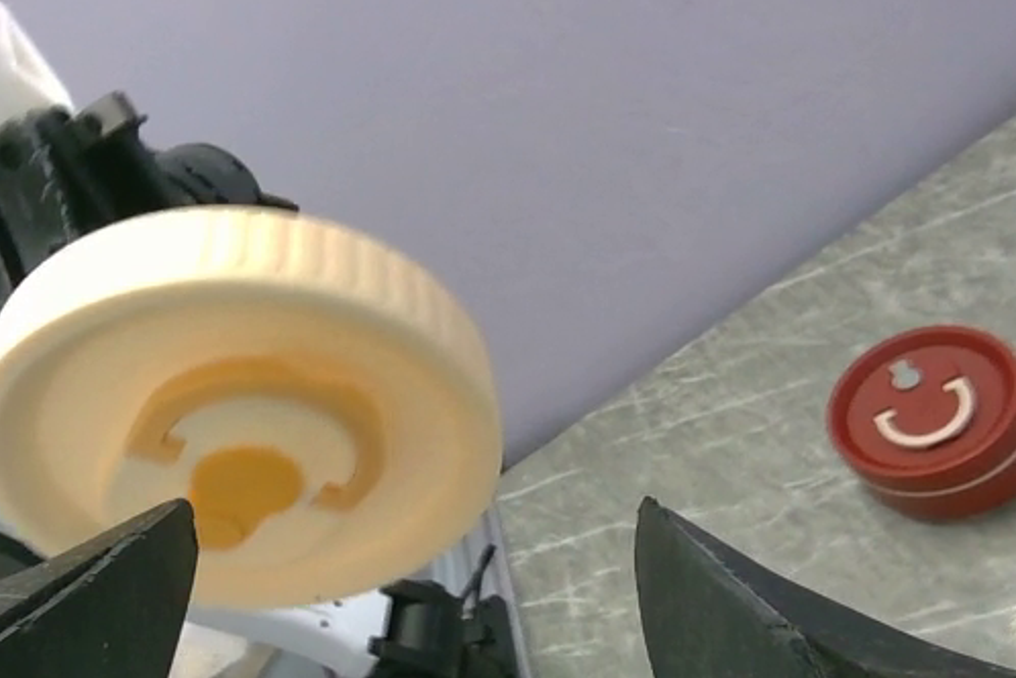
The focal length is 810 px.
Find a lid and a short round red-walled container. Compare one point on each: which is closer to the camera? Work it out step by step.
Lid: at (245, 362), depth ≈ 15.8 cm
Short round red-walled container: at (935, 415), depth ≈ 49.4 cm
Depths: 15.8 < 49.4
Closer to the camera: lid
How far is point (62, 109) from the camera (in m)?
0.244
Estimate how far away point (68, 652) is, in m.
0.099
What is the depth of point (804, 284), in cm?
72.7
